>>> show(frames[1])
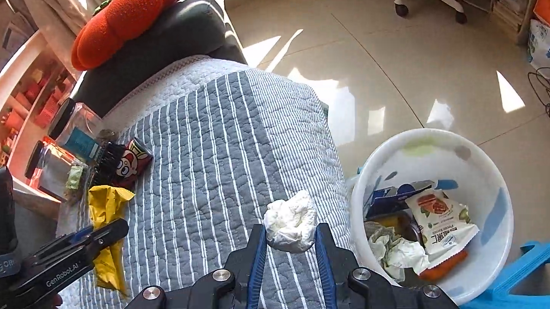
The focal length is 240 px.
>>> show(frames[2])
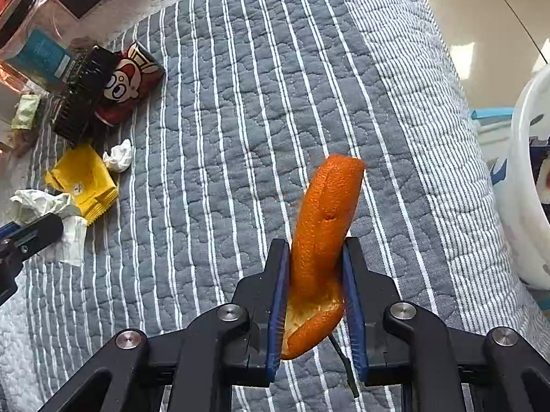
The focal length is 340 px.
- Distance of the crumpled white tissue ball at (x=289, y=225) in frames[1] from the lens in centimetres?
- 12.0 cm.
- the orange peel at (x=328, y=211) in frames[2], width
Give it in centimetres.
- 1.6 cm.
